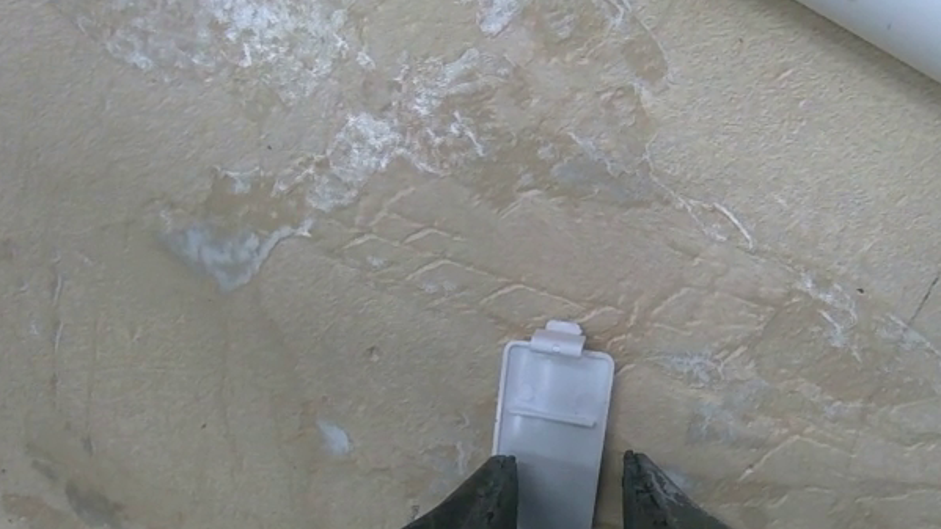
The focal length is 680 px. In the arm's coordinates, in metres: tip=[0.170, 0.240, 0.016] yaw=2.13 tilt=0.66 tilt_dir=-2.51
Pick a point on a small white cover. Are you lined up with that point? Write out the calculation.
Small white cover: at (553, 401)
Going straight down, the gripper lands at: (565, 468)
Error right in the image ≈ -0.002 m
Error up in the image ≈ 0.015 m
Image right, in the arm's axes = (cos(yaw), sin(yaw)) = (cos(2.13), sin(2.13)) = (-0.531, 0.848)
Image up, in the arm's axes = (-sin(yaw), cos(yaw)) = (-0.848, -0.531)
Move = error right × image right + error up × image up = -0.002 × (-0.531, 0.848) + 0.015 × (-0.848, -0.531) = (-0.012, -0.010) m
New position = tip + move = (0.170, 0.240) + (-0.012, -0.010) = (0.158, 0.230) m
Distance to move = √((-0.012)² + (-0.010)²) = 0.016 m
Lined up (within 0.02 m)? 0.016 < 0.02, so yes
